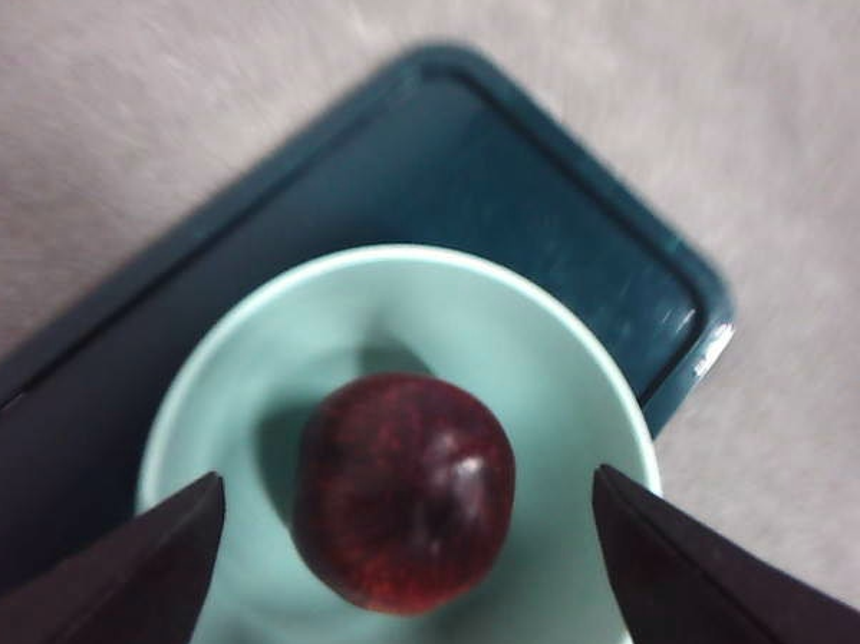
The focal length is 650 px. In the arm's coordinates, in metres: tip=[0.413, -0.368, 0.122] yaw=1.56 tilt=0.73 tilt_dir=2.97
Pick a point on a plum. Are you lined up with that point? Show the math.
Plum: pixel (404, 492)
Spot straight below the gripper: (399, 503)
Gap right in the image ~ 0.001 m
Gap up in the image ~ 0.002 m
Image right, in the arm's axes = (cos(yaw), sin(yaw)) = (cos(1.56), sin(1.56)) = (0.011, 1.000)
Image up, in the arm's axes = (-sin(yaw), cos(yaw)) = (-1.000, 0.011)
Move = gap right * image right + gap up * image up = 0.001 * (0.011, 1.000) + 0.002 * (-1.000, 0.011) = (-0.002, 0.001) m
New position = tip + move = (0.413, -0.368) + (-0.002, 0.001) = (0.411, -0.367) m
Distance to move = sqrt((-0.002)**2 + 0.001**2) = 0.002 m
Lined up (within 0.02 m)? 0.002 < 0.02, so yes
